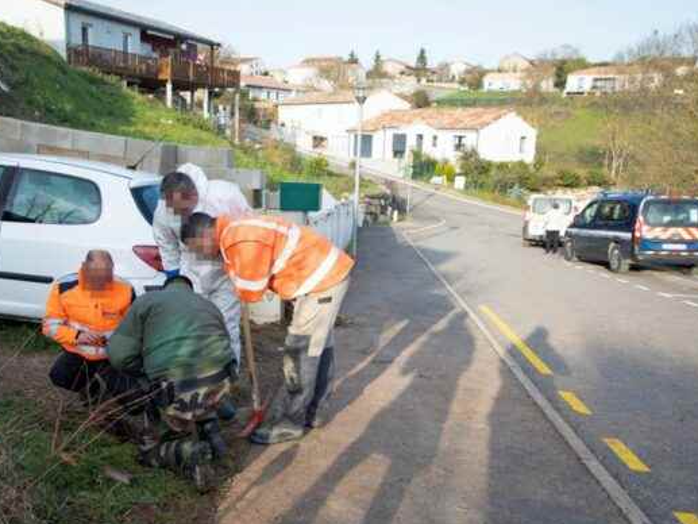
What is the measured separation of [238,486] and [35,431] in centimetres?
121

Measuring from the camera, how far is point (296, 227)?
4.57 meters

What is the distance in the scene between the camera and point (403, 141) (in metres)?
62.8

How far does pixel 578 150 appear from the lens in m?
58.0

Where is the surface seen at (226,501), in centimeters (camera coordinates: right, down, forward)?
(-68, 133, 391)

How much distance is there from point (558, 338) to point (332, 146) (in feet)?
204

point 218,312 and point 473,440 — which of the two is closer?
point 218,312

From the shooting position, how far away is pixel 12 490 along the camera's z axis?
3001 millimetres

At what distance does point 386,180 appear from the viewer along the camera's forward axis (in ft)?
161

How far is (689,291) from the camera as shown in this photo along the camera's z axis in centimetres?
1373

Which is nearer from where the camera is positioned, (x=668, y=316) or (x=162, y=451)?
(x=162, y=451)

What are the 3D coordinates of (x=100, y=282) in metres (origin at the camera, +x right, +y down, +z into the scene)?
(-1.52, 0.13, 4.24)

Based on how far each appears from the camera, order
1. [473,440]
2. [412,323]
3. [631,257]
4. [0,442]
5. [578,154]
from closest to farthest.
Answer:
[0,442]
[473,440]
[412,323]
[631,257]
[578,154]

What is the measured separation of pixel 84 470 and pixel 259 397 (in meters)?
1.79

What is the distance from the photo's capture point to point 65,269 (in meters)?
5.55

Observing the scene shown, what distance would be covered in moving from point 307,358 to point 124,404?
123 centimetres

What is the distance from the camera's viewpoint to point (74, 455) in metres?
3.80

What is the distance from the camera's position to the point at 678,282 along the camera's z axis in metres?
15.0

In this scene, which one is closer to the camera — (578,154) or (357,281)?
(357,281)

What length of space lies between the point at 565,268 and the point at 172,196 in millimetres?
13834

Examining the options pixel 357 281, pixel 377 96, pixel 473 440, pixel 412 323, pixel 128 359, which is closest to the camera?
pixel 128 359

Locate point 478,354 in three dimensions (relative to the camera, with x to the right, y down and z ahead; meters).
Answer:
(1.38, 0.99, 7.81)

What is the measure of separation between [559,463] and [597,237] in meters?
13.4
